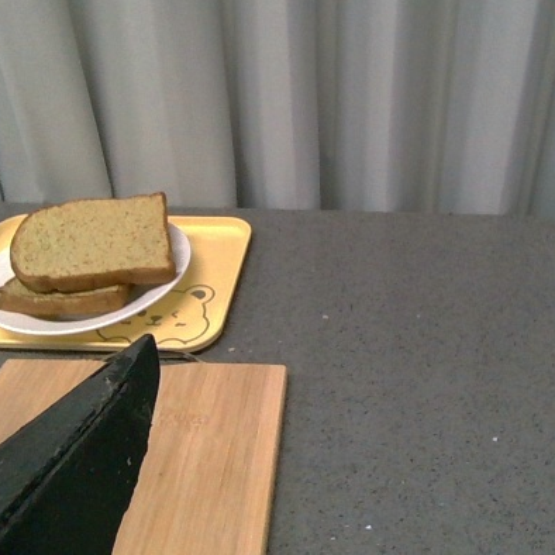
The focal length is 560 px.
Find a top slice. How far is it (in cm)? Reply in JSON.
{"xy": [75, 245], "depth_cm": 51.8}
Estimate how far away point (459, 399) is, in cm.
45.1
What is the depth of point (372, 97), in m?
0.670
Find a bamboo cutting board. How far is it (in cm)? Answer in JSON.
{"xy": [207, 471], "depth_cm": 37.3}
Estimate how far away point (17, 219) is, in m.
0.698
